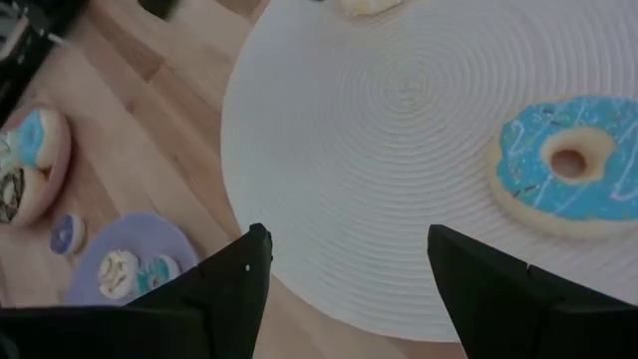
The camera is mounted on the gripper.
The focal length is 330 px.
* **sideways alignment to the blue-iced donut @ (564, 164):** Right by 0.132 m
* **the ribbed white plate @ (400, 150) fingertip range:** 0.148 m
* **the blue-iced donut @ (564, 164) depth along approach from fingertips:** 0.084 m
